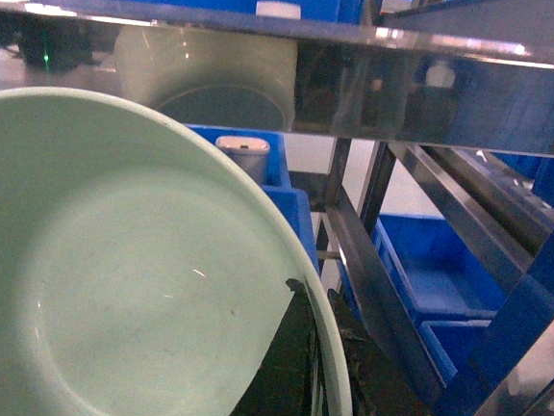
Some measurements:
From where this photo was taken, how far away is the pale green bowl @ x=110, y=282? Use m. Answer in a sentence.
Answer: The pale green bowl @ x=110, y=282 has a depth from the camera of 0.120 m.
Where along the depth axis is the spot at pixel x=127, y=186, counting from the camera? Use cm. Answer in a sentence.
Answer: The distance between the lens and the spot at pixel x=127, y=186 is 11.0 cm.
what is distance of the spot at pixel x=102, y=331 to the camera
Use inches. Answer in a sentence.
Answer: The camera sees the spot at pixel x=102, y=331 at a depth of 4.8 in.
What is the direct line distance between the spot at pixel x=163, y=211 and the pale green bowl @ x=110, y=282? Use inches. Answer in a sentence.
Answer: Measured in 3D, the distance from the spot at pixel x=163, y=211 to the pale green bowl @ x=110, y=282 is 1.2 in.
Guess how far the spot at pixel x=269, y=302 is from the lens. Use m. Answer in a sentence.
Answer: The estimated depth of the spot at pixel x=269, y=302 from the camera is 0.104 m.
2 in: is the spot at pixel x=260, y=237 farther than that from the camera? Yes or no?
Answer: yes
